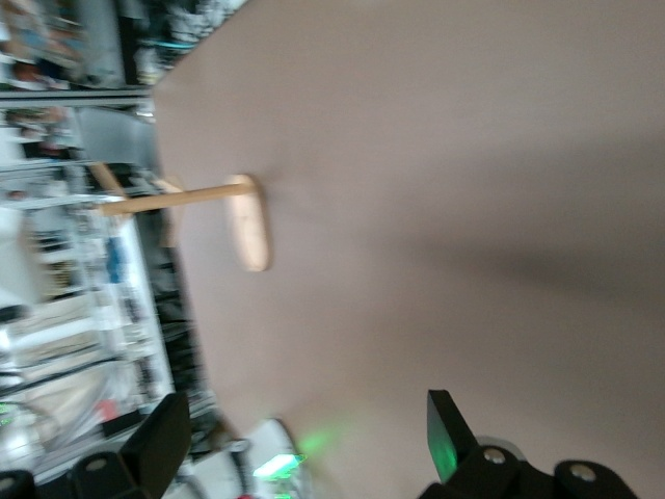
Camera distance of the spot at pixel (x=293, y=366)? Reply in plain English.
Maybe 91.3 cm.

Tell me how far into the scene the spot at pixel (x=521, y=124) sits, measured from the camera. Reply in plain English.
Roughly 37.2 cm.

camera to the rack at (x=244, y=213) distance pls
Reply in plain English.
Around 89.5 cm.

Could you work out the distance between the rack at (x=244, y=213) and the spot at pixel (x=596, y=94)? Reply in plain English.
Best guess: 71.0 cm.

How much depth separates the spot at pixel (x=578, y=296) from the spot at pixel (x=461, y=120)? Reply in plain English.
5.7 cm.

What depth does the camera see the spot at pixel (x=389, y=257) at? Reply in plain English.
The depth is 56.3 cm.

For this image, is the camera closer to the spot at pixel (x=596, y=94) or not, when compared with the spot at pixel (x=283, y=417)? Write 1 for yes and 0 for no.
1

